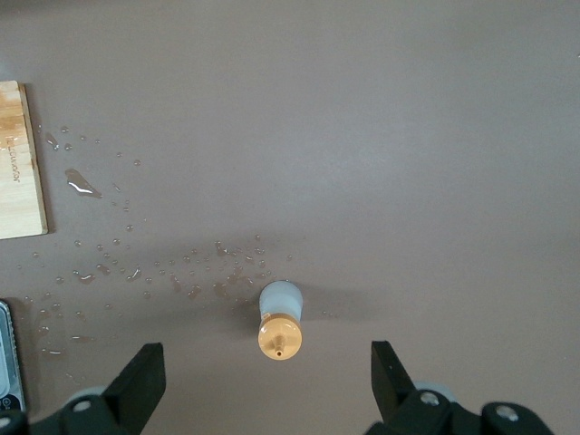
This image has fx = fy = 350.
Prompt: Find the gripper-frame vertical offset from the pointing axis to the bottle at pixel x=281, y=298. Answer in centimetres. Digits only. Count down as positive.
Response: 9.4

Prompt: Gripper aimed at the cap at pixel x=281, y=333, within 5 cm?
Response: No.

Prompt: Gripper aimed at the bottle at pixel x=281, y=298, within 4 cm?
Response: No.

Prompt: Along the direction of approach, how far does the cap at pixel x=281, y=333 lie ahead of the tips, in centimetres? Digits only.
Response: 24.6

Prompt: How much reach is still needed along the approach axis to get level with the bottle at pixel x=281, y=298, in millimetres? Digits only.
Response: 331

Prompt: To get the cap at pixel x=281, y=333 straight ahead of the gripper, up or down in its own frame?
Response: down

